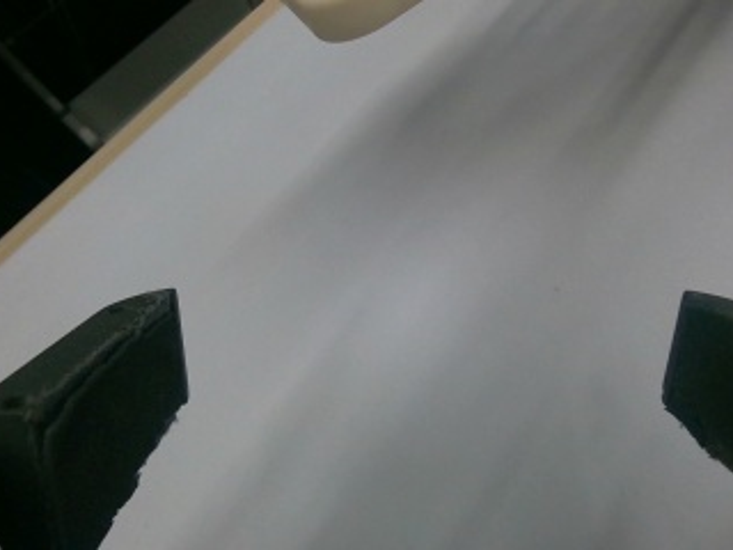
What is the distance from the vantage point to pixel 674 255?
0.163 metres

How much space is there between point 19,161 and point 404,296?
4.770ft

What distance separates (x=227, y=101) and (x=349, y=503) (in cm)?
29.7

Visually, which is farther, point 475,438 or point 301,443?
point 301,443

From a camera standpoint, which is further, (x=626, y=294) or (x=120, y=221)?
(x=120, y=221)

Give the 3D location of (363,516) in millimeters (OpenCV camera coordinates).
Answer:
(-1, 74, 152)

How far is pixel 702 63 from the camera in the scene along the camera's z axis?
0.208 meters

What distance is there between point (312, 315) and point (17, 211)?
54.94 inches

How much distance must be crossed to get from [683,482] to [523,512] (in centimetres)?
4.2

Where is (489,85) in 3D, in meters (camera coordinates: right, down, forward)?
(0.063, -0.098, 0.254)

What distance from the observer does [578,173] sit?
0.653 feet

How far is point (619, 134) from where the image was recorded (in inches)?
7.99

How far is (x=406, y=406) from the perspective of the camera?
0.553 feet

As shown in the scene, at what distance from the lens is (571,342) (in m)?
0.159

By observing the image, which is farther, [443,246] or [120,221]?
[120,221]

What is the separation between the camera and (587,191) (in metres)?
0.192

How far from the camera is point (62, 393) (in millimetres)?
61

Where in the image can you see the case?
(347,12)
